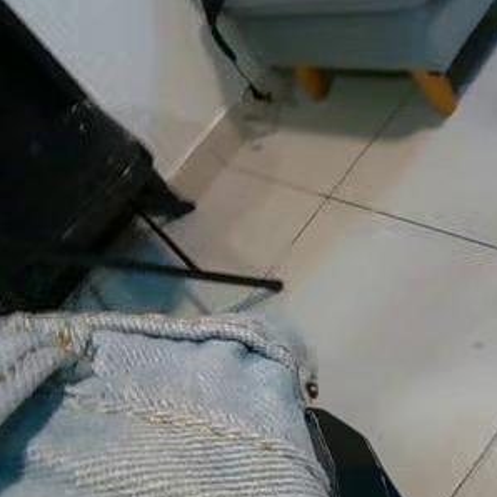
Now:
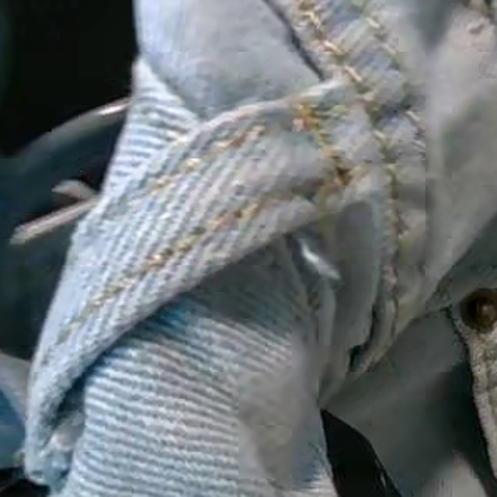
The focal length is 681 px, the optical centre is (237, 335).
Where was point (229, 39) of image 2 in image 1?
out of view
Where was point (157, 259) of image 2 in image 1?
out of view
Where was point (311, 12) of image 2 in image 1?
out of view
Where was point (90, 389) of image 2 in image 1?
out of view
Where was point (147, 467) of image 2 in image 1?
out of view
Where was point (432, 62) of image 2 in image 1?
out of view
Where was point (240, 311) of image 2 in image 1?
out of view
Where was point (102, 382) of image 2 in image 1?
out of view
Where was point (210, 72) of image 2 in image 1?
out of view
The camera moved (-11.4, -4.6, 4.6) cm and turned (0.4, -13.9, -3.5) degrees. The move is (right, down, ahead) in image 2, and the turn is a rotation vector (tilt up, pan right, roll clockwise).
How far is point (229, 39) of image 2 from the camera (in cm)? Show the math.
Same point in image 1: out of view, so can't triangulate
Depth ≈ 6.6 cm
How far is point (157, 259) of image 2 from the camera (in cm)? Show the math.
Same point in image 1: out of view, so can't triangulate
Depth ≈ 6.2 cm
